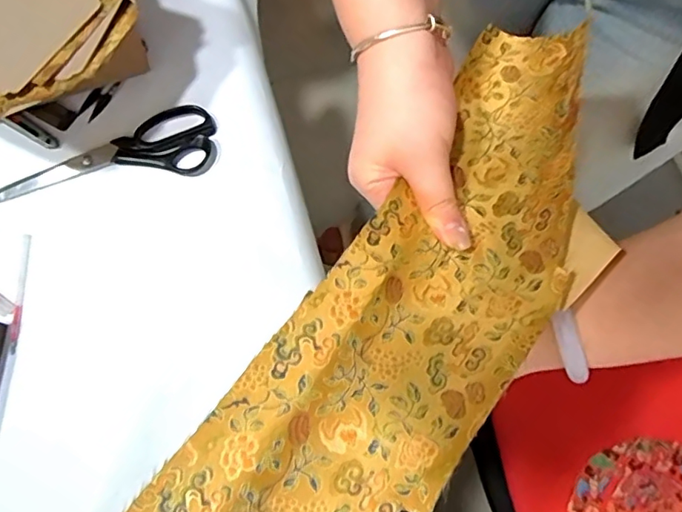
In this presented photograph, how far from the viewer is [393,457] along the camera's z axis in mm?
286

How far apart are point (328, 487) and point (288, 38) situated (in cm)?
143.8

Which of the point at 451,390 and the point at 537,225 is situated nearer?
the point at 451,390

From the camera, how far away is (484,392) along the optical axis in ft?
0.955

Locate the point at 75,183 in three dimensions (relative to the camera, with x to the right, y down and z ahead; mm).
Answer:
(-254, -69, 495)

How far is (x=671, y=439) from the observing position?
30.07 inches

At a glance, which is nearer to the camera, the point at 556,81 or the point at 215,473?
the point at 215,473

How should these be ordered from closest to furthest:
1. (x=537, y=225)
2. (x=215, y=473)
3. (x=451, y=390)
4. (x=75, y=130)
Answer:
1. (x=215, y=473)
2. (x=451, y=390)
3. (x=537, y=225)
4. (x=75, y=130)

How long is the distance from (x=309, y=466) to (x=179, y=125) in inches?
14.15

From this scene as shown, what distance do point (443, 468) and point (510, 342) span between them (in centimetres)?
7.8

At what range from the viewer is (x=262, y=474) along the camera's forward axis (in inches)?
10.90

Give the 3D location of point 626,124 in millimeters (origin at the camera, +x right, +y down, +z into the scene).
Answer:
(268, -124, 532)

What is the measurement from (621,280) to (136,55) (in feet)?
1.582

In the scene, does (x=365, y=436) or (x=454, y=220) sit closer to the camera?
(x=365, y=436)

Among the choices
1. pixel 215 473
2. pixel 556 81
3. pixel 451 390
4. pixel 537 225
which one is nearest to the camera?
pixel 215 473

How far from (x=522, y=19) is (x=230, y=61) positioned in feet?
1.000

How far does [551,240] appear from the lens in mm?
323

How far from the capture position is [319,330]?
301 millimetres

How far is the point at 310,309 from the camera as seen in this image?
0.304 m

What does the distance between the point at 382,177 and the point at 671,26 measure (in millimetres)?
276

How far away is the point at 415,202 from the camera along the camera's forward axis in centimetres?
34.8

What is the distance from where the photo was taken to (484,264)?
0.334 m

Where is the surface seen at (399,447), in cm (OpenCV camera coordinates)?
(3.1, 10.1, 28.9)
